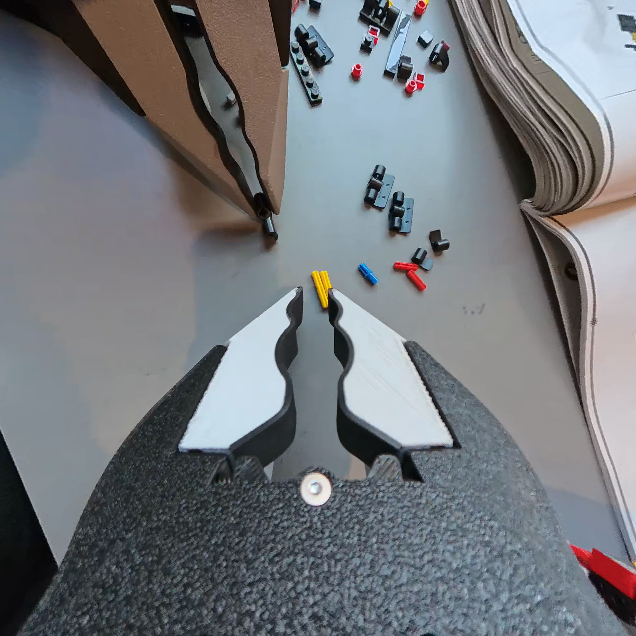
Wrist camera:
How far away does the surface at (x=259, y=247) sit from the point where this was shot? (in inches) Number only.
6.4
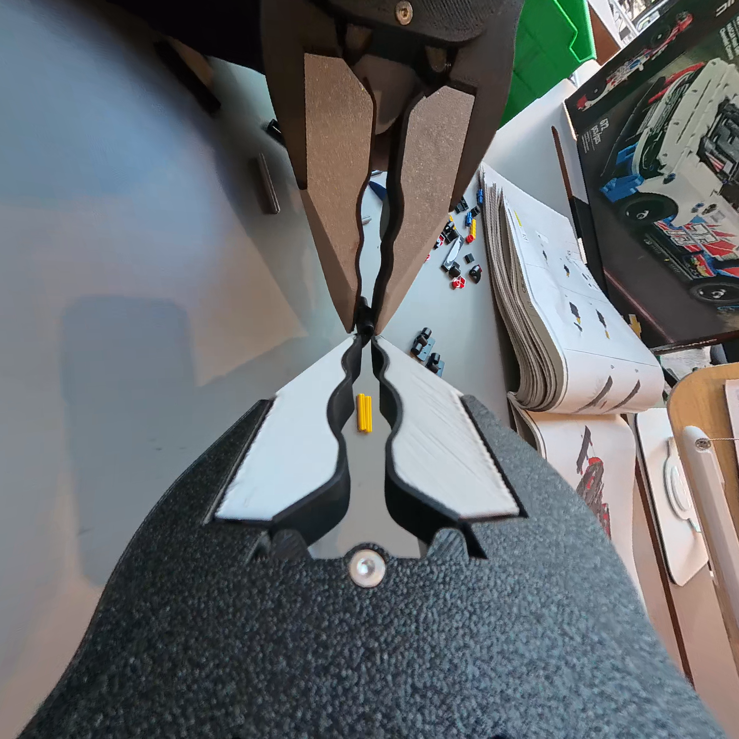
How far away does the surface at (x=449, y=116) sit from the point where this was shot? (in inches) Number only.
4.7
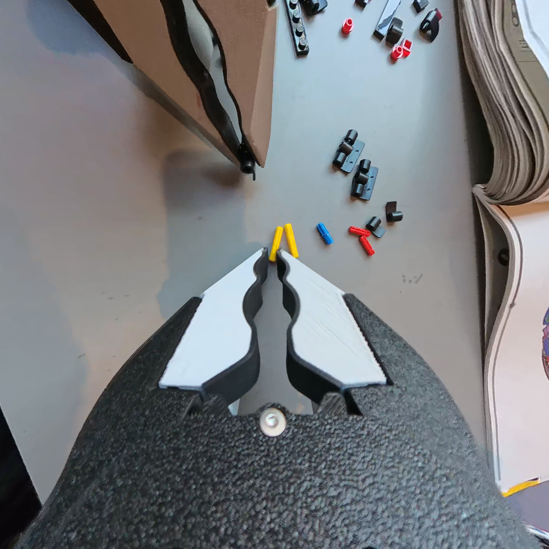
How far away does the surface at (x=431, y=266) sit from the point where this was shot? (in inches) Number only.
7.0
